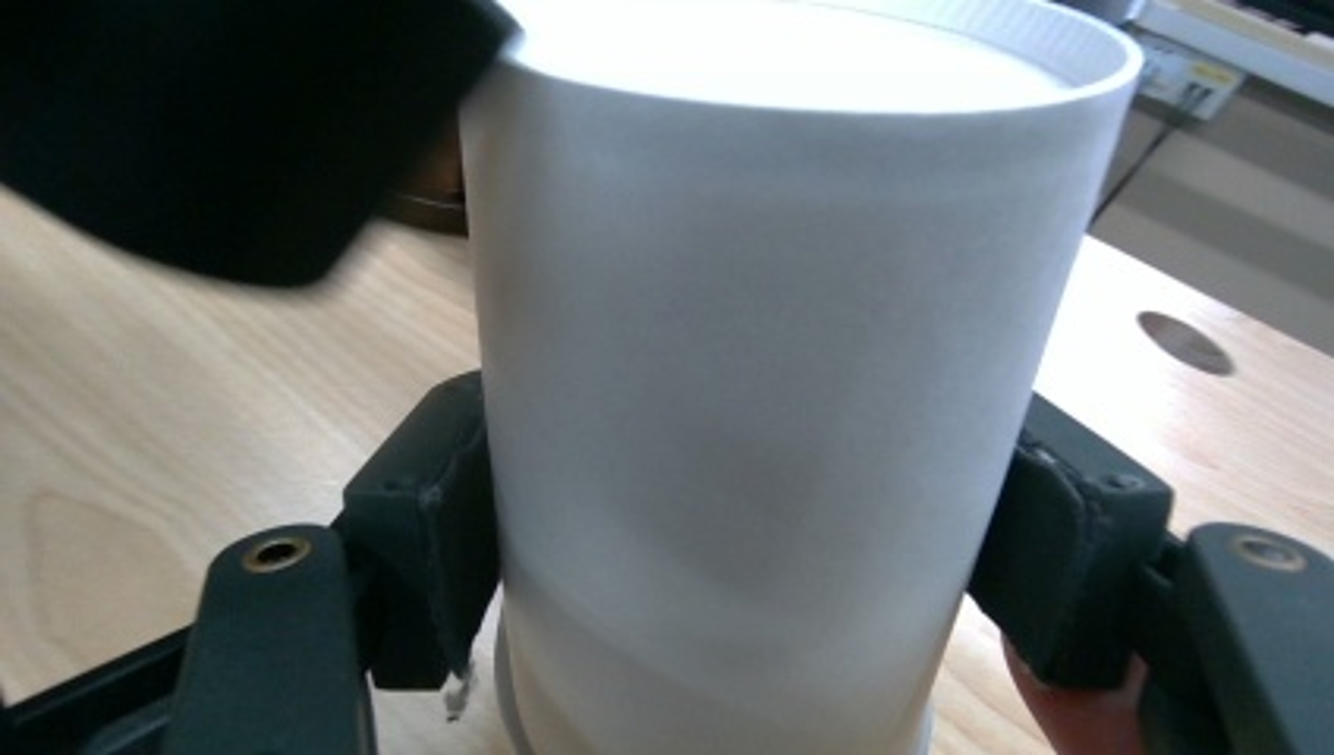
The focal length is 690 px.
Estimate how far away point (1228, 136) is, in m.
1.146
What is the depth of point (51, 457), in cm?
14.7
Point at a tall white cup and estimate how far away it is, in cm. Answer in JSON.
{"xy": [784, 180], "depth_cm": 4.3}
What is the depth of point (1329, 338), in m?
1.175
